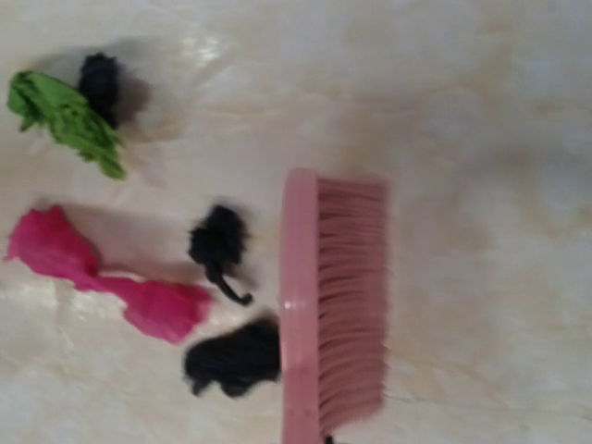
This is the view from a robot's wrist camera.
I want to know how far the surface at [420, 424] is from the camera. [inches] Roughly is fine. 9
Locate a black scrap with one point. [227, 355]
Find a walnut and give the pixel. No walnut visible.
